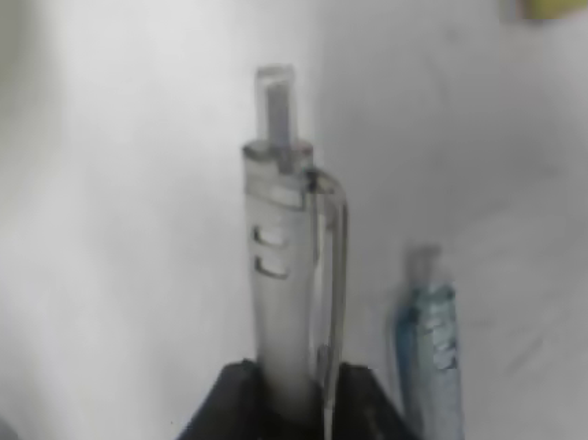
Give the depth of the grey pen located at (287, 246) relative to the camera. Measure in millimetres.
Around 107 mm.
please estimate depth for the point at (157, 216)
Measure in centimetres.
Estimated at 17.9 cm.
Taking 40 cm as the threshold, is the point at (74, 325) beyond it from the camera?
no
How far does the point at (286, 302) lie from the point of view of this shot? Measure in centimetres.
Looks like 11.0 cm.
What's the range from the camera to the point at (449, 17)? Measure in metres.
Roughly 0.164 m.
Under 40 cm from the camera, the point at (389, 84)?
yes
